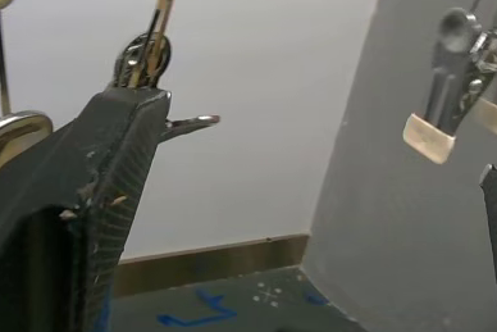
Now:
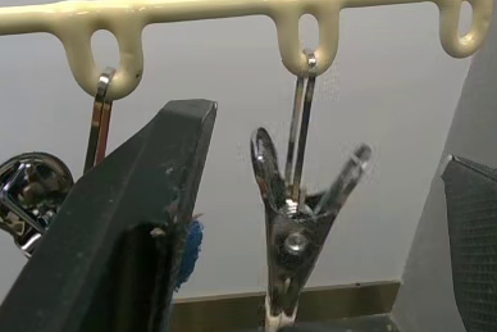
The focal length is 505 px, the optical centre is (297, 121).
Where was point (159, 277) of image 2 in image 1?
on the gripper
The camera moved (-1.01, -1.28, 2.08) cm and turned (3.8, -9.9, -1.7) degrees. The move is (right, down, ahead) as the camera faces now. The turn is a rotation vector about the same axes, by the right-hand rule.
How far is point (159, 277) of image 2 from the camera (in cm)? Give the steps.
Same point in image 1: it moves with the camera, so can't triangulate
Depth by eye ≈ 6.8 cm
